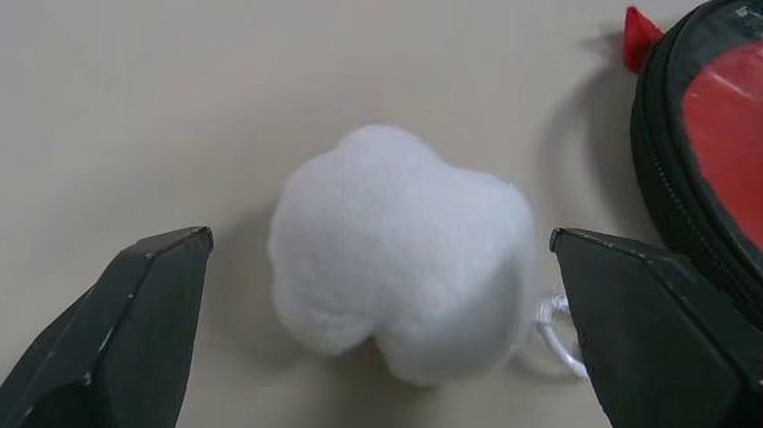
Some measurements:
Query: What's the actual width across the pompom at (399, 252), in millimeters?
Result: It's about 58 millimeters across.
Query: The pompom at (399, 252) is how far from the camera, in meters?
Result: Roughly 0.102 meters from the viewpoint.
